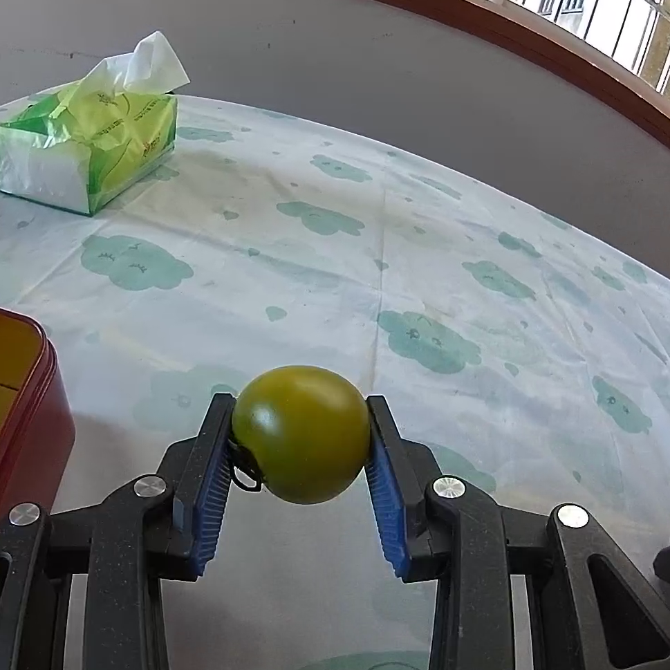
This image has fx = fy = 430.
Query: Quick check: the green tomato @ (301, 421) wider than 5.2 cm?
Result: No
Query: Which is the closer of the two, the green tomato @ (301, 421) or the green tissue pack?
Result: The green tomato
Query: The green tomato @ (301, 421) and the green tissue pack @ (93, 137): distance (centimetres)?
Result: 23 cm
